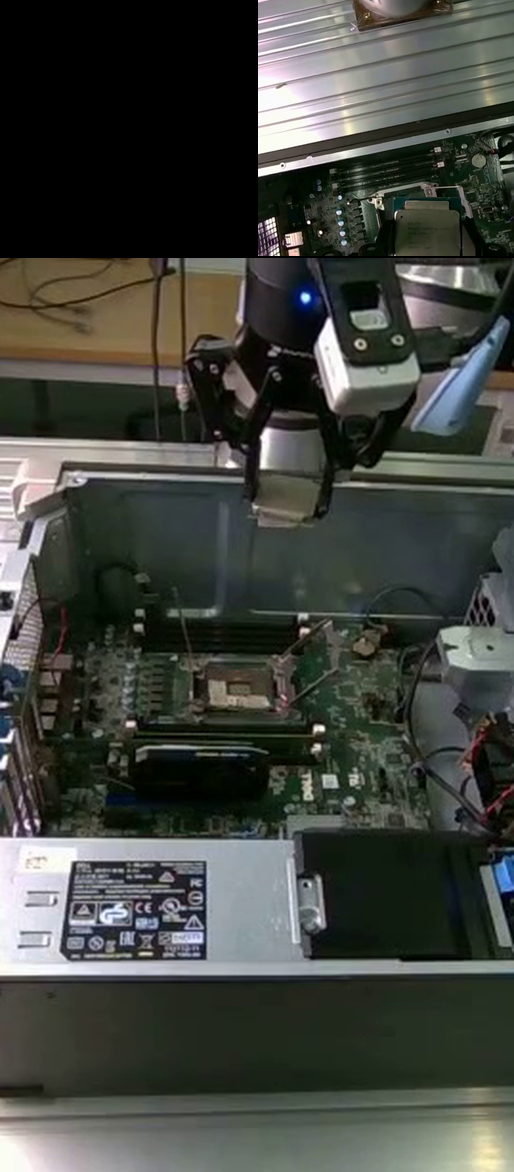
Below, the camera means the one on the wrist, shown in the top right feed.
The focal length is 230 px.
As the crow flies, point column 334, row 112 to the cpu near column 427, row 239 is 28.3 cm.
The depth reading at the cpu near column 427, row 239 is 14.8 cm.
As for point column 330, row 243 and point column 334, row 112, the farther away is point column 334, row 112.
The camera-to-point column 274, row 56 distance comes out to 41.5 cm.
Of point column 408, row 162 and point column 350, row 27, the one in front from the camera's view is point column 408, row 162.
